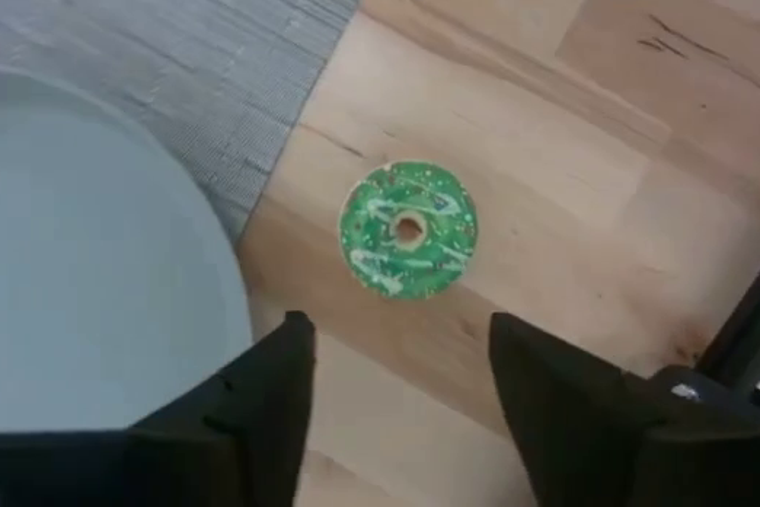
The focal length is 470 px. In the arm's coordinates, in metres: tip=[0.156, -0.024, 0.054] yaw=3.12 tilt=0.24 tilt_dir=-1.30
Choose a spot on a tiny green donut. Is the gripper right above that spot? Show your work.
Tiny green donut: pixel (406, 225)
Where the gripper would land: (400, 283)
Error right in the image ≈ 0.002 m
Error up in the image ≈ 0.020 m
Image right, in the arm's axes = (cos(yaw), sin(yaw)) = (cos(3.12), sin(3.12)) = (-1.000, 0.022)
Image up, in the arm's axes = (-sin(yaw), cos(yaw)) = (-0.022, -1.000)
Move = error right × image right + error up × image up = 0.002 × (-1.000, 0.022) + 0.020 × (-0.022, -1.000) = (-0.002, -0.020) m
New position = tip + move = (0.156, -0.024) + (-0.002, -0.020) = (0.154, -0.044) m
Length of the move = √((-0.002)² + (-0.020)²) = 0.02010 m
Lined up (within 0.02 m)? 0.02010 ≥ 0.02, so no
